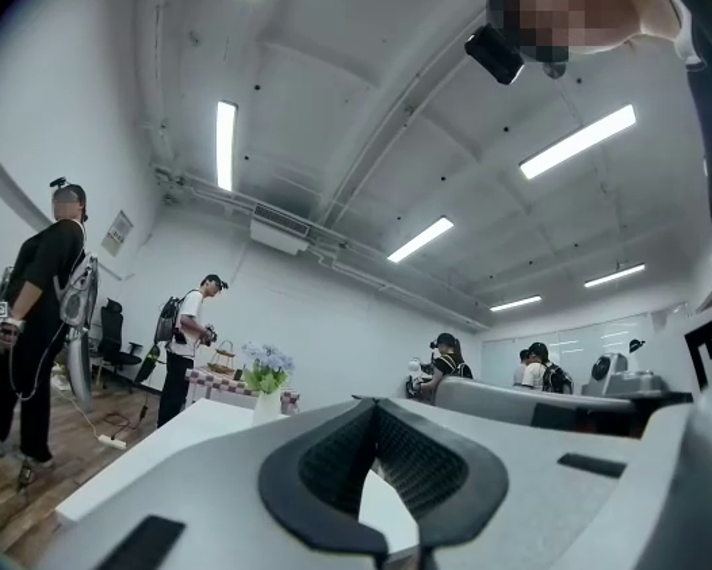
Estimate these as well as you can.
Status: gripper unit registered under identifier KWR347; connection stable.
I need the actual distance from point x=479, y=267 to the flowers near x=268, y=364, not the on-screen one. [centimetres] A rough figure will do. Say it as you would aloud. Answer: Four hundred eighty-nine centimetres.
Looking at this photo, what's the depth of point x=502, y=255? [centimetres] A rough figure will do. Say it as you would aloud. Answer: Three hundred seventy centimetres.
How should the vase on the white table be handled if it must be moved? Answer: It should be gripped gently around its body and kept upright so that it does not tip over.
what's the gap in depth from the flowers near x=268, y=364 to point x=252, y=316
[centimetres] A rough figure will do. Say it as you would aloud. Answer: Two hundred seventy-three centimetres.
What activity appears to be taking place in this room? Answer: Several people wearing backpacks and head-mounted gear appear to be working with handheld devices, possibly to record demonstrations.
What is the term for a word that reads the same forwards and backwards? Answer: A palindrome.
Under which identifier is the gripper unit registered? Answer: The gripper unit is registered under the identifier KWR347.
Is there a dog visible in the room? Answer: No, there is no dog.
